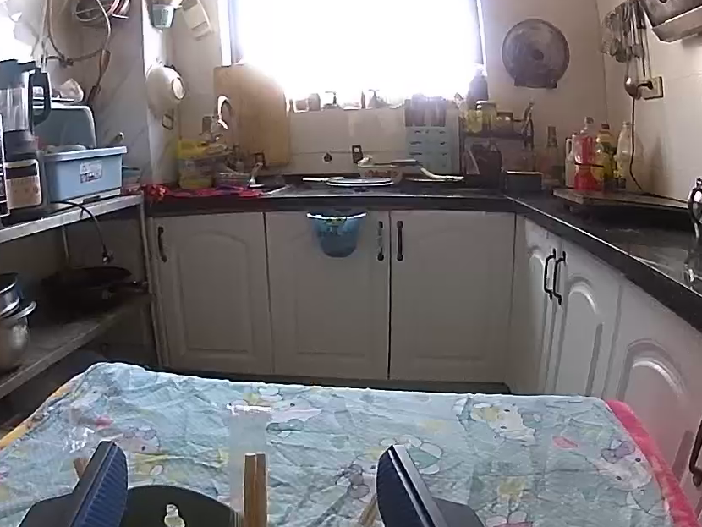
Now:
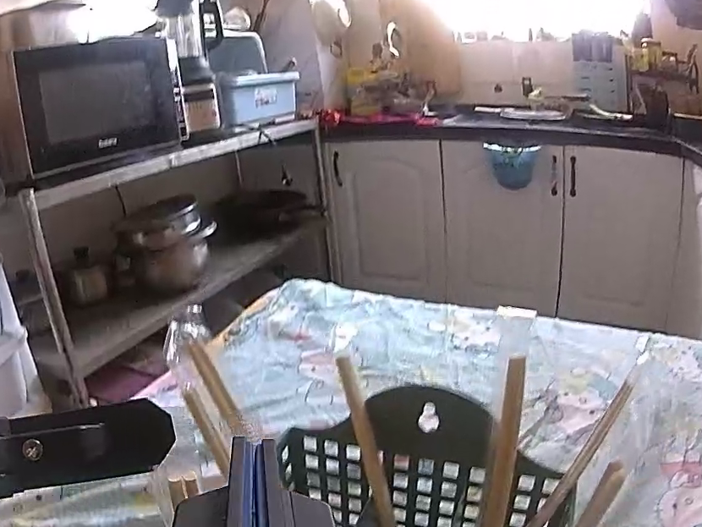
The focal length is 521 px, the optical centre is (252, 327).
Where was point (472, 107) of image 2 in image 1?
[300, 177]
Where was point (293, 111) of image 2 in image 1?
[118, 186]
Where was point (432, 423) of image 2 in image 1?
[178, 524]
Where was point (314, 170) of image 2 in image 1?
[138, 246]
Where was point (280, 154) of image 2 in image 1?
[103, 230]
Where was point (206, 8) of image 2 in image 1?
[36, 81]
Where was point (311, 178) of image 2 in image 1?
[136, 253]
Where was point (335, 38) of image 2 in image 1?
[167, 110]
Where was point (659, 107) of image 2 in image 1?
[492, 166]
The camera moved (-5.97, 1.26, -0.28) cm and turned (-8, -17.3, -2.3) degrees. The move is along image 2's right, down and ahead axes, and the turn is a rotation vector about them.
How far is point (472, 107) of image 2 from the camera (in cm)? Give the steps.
Match in image 1: (300, 177)
Lens distortion: too large to triangulate
Depth ≈ 178.9 cm
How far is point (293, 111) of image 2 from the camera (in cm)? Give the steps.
Match in image 1: (118, 186)
Lens distortion: too large to triangulate
Depth ≈ 168.1 cm
